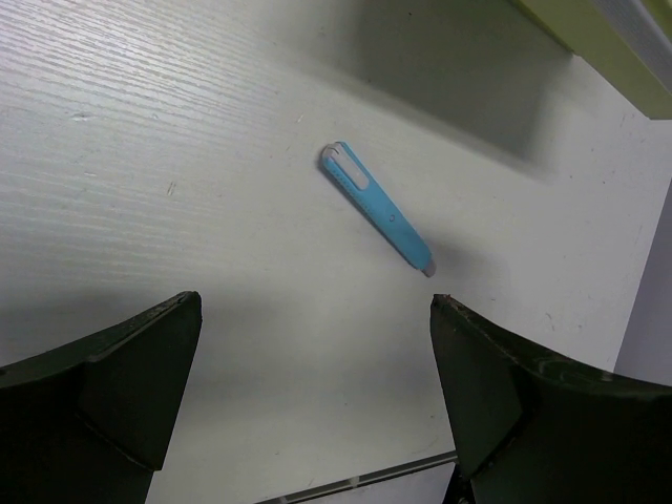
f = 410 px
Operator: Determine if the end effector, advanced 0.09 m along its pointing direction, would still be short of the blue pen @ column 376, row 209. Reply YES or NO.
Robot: YES
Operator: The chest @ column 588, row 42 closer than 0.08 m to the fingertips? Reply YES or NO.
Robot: NO
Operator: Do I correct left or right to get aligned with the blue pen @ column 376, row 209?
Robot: right
